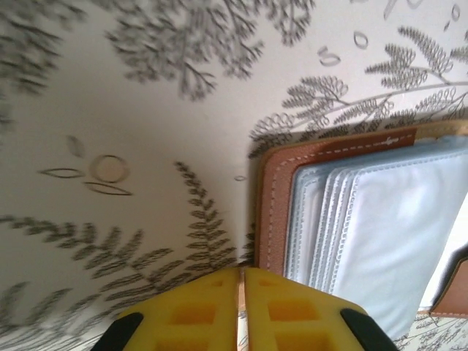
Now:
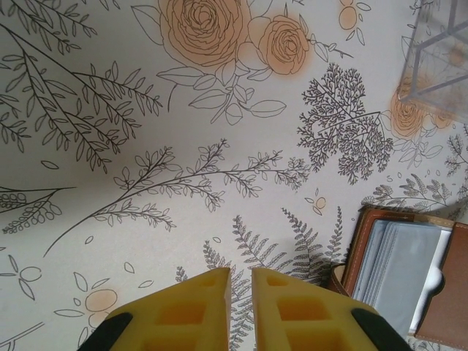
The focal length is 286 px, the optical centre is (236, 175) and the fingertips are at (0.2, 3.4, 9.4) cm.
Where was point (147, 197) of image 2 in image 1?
out of view
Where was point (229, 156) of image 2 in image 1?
out of view
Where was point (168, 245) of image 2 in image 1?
out of view
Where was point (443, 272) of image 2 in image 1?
out of view
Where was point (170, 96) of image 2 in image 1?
out of view
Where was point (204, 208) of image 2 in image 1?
out of view
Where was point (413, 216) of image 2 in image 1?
[414, 133]
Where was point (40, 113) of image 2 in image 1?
out of view
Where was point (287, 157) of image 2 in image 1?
out of view
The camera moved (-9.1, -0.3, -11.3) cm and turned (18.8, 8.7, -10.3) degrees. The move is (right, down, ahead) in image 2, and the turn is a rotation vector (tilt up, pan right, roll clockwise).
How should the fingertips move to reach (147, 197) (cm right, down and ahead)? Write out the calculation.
In image 1: out of view, so can't triangulate
Estimated depth ≈ 12.4 cm
Right of the camera = (x − centre x) × depth ÷ focal length = (147 − 236) × 12.4 ÷ 286 = -3.9 cm
Down from the camera = (y − centre y) × depth ÷ focal length = (197 − 175) × 12.4 ÷ 286 = 1.0 cm
From the fingertips = (right, down, depth) − fingertips = (-3.9, 1.0, 12.4) − (0.2, 3.4, 9.4) = (-4.1, -2.4, 3.0) cm
Between the fingers? no
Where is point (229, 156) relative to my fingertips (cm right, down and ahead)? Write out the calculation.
In image 1: out of view, so can't triangulate
Estimated depth ≈ 13.7 cm
Right of the camera = (x − centre x) × depth ÷ focal length = (229 − 236) × 13.7 ÷ 286 = -0.3 cm
Down from the camera = (y − centre y) × depth ÷ focal length = (156 − 175) × 13.7 ÷ 286 = -0.9 cm
From the fingertips = (right, down, depth) − fingertips = (-0.3, -0.9, 13.7) − (0.2, 3.4, 9.4) = (-0.5, -4.3, 4.3) cm
Between the fingers? no
